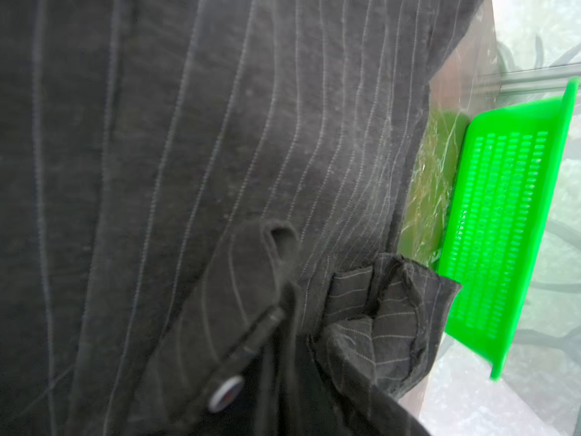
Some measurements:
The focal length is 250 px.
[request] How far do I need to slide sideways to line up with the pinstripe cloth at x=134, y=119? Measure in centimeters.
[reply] 3.1 centimeters left
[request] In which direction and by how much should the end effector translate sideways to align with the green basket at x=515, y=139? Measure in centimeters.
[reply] 29.4 centimeters right
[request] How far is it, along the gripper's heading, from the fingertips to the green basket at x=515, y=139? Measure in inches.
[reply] Approximately 9.8 inches
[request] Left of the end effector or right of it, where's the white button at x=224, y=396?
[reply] Left
